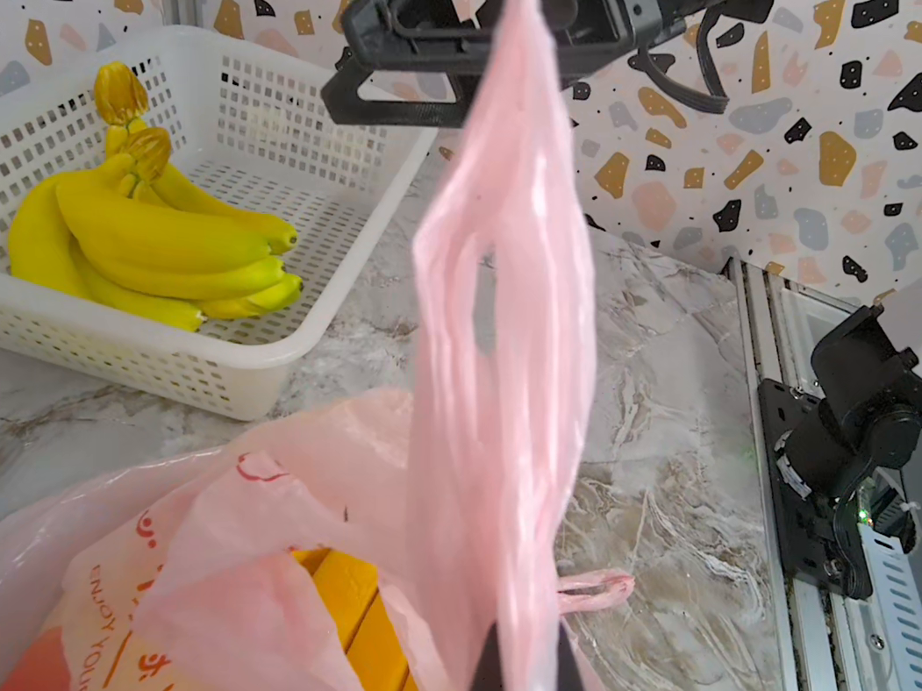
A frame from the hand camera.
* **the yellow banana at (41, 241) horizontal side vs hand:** left
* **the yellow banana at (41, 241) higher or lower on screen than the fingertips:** higher
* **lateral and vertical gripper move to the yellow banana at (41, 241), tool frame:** left by 0.32 metres / down by 0.05 metres
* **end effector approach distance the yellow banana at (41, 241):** 0.30 metres
